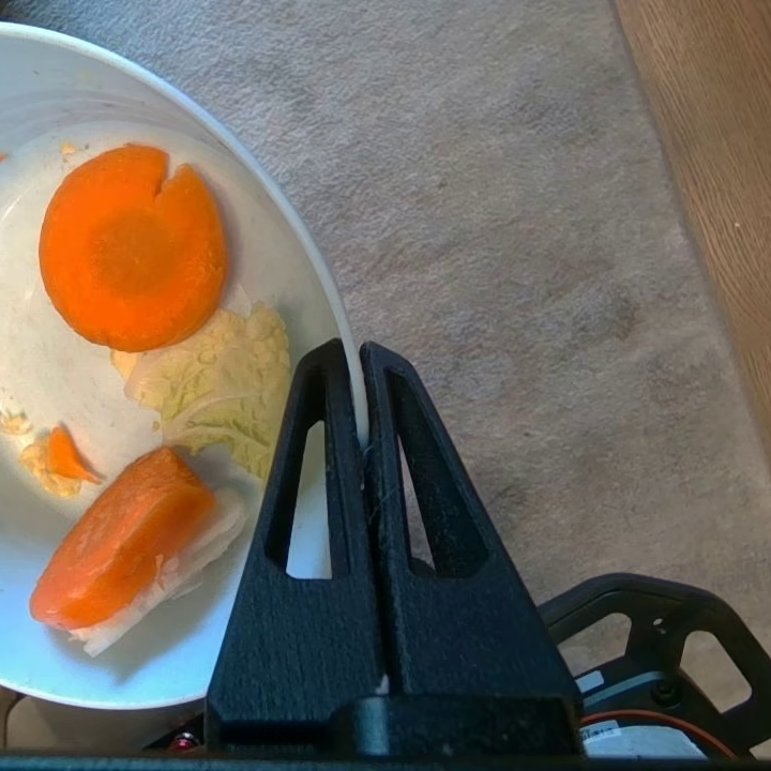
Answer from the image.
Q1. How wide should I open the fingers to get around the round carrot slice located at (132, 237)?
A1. Around 4.0 centimetres across.

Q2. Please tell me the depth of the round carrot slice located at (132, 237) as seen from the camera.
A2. It's about 14.2 centimetres away.

